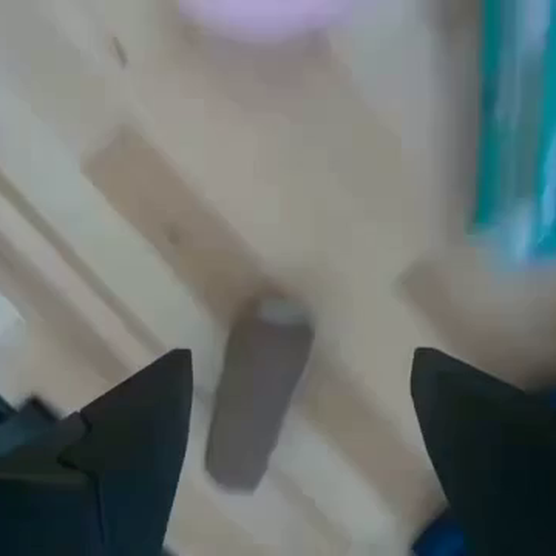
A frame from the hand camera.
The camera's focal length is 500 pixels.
- depth at the brown bar @ (x=260, y=385) (centimeters): 26.8
- the brown bar @ (x=260, y=385) lateral offset from jaws (centimeters): left by 0.8
